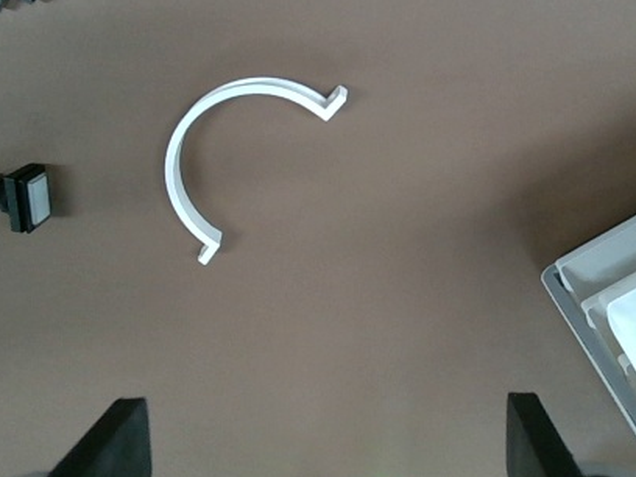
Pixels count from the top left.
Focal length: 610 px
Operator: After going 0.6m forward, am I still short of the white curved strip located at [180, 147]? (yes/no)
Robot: No
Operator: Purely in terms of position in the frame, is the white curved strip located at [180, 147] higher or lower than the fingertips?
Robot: Higher
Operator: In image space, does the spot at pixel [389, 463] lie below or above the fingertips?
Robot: Below
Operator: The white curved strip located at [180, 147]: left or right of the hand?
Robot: Left
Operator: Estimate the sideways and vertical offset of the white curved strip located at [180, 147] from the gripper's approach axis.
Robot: 0.149m left and 0.058m up
